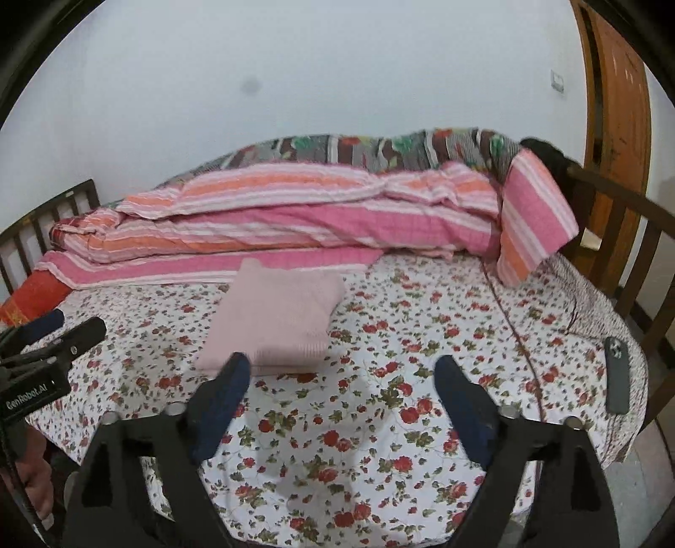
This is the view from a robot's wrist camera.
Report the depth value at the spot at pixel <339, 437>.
Its depth is about 25.6 cm.
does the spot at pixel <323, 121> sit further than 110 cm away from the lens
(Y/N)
N.
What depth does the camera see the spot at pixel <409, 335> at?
Somewhere near 38.3 cm.
